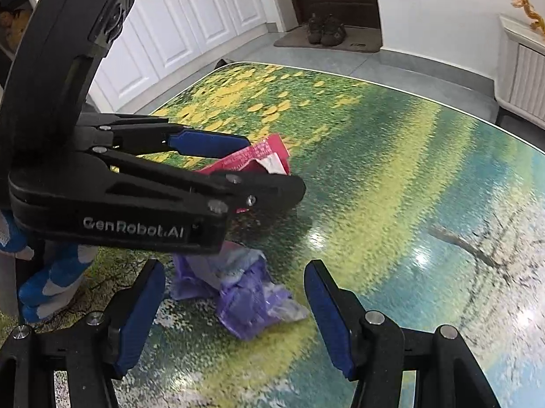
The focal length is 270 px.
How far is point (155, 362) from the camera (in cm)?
12.1
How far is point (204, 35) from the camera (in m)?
1.63
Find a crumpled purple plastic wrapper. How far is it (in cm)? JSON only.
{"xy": [244, 294], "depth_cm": 10.2}
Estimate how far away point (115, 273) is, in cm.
17.1
